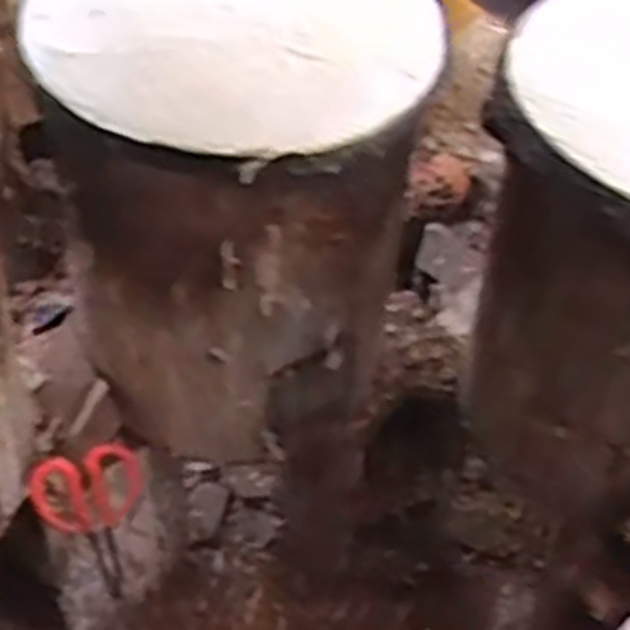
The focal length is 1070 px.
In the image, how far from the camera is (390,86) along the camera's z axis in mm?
915

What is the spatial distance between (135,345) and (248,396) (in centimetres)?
13.1

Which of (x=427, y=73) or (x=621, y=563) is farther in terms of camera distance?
(x=621, y=563)

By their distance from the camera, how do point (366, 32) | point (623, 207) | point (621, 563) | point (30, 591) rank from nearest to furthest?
1. point (623, 207)
2. point (366, 32)
3. point (621, 563)
4. point (30, 591)

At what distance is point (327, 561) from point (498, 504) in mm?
273

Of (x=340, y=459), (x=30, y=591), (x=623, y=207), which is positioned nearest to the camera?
(x=623, y=207)

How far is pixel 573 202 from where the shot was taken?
0.88 meters

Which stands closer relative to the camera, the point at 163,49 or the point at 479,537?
the point at 163,49

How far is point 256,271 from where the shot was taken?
97.6 centimetres

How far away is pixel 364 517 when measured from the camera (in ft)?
4.78

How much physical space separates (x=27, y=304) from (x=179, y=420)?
75.8 centimetres

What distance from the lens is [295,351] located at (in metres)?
1.10

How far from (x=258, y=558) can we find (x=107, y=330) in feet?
1.89

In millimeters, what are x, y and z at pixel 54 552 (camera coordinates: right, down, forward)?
(-300, 273, 1273)

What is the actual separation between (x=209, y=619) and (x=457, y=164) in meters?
0.78

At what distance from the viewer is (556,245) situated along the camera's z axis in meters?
0.93

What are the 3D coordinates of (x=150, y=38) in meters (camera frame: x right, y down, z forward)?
(-0.144, -0.241, 0.920)

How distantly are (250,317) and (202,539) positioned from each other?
2.126 feet

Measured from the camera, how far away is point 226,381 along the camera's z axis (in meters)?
1.12

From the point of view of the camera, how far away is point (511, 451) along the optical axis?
1.14 m

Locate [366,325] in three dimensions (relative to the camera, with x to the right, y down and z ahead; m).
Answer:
(0.056, 0.011, 1.164)

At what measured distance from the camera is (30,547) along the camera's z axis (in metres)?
1.35

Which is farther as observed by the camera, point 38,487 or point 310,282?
point 38,487
